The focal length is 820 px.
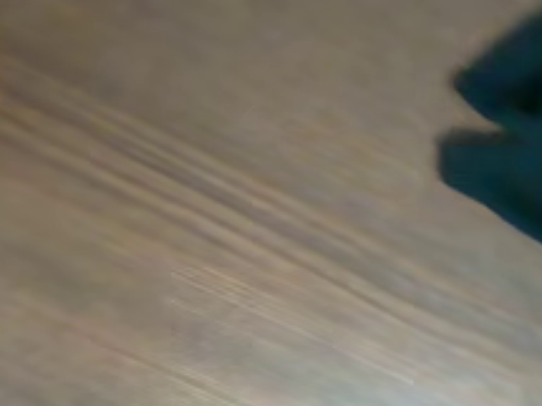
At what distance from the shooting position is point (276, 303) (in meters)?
0.404

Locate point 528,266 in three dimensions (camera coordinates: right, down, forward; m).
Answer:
(0.130, 0.032, 0.417)

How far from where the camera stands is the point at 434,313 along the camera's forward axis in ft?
1.350

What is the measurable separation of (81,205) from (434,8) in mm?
199

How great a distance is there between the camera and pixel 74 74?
39.5cm

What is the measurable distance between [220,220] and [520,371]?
0.559ft

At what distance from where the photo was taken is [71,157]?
394 millimetres

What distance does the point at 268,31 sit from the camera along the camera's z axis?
0.405 meters

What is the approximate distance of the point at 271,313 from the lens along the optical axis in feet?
1.323

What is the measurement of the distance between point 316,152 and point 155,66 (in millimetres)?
89

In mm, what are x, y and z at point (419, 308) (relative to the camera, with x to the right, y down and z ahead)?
(74, 53, 411)

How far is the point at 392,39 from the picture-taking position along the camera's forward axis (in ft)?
1.348

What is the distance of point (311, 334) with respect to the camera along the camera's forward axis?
0.405 m

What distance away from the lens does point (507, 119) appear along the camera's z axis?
1.336 ft

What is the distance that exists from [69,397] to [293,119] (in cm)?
17.4

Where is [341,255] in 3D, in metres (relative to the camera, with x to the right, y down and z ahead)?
(0.035, 0.026, 0.407)

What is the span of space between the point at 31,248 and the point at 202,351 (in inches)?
3.83

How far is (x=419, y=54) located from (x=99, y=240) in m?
0.183
